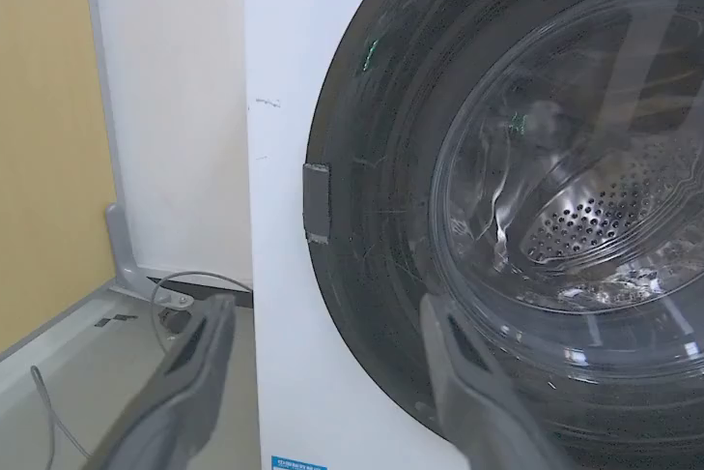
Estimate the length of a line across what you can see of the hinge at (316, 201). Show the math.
Physical size ≈ 6.3 cm
Opposite edges: (316, 162), (316, 244)
Size in pixels = 244 − 162 = 82 px
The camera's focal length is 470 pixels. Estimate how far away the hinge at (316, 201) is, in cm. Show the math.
Depth = focal length × physical size ÷ size in pixels = 470 × 6.3 ÷ 82 = 36.1 cm
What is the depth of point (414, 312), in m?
0.40
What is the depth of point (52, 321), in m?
0.92
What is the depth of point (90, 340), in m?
1.01
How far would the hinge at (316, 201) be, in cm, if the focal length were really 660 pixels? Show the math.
Depth = focal length × physical size ÷ size in pixels = 660 × 6.3 ÷ 82 = 50.7 cm
